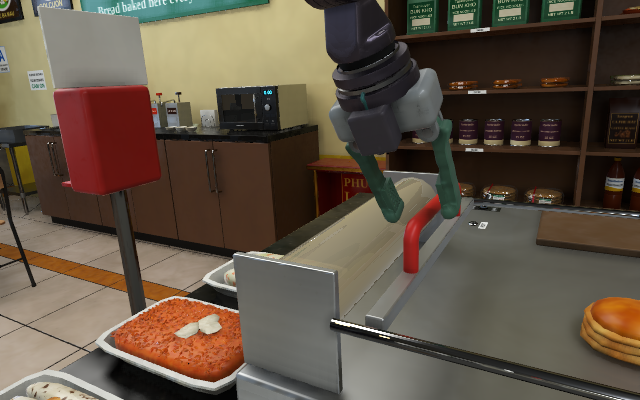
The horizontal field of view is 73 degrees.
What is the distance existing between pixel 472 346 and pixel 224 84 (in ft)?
11.022

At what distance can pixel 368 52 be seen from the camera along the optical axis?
0.319 metres

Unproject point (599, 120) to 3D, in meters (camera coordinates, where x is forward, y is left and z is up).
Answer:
(2.290, -1.473, 0.419)

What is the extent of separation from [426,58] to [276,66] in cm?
112.3

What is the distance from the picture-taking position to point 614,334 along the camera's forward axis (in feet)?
1.251

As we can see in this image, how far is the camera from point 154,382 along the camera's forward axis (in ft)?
1.567

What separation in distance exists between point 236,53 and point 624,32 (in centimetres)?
247.2

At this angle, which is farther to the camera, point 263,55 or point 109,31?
point 263,55

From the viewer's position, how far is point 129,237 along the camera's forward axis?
110.5cm

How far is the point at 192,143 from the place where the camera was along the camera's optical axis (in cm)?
293.9

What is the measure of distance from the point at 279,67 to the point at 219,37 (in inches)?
23.47

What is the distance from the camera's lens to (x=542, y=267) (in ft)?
1.874

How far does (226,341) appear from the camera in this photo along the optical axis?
488 millimetres

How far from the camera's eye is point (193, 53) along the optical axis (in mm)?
3541

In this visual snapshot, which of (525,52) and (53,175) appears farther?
(53,175)

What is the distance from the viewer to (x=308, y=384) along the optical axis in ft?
1.225

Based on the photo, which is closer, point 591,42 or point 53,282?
point 591,42

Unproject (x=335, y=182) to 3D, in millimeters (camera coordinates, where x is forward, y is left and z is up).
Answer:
(3176, -113, 128)

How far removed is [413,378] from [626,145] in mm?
2241

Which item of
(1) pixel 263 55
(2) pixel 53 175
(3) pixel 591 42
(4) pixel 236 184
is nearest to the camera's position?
(3) pixel 591 42

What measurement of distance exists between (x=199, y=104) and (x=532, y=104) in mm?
2531

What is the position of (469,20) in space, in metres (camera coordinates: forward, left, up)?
(2.284, -0.786, 0.943)

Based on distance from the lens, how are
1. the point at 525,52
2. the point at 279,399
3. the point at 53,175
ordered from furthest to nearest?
the point at 53,175, the point at 525,52, the point at 279,399
